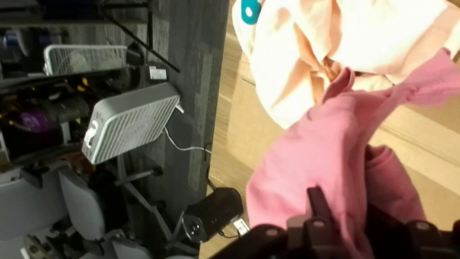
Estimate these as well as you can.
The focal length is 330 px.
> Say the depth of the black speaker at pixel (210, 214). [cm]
The camera is 96.8 cm from the black speaker at pixel (210, 214).
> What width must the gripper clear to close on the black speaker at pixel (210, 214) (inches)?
Around 4.1 in, I'd say.
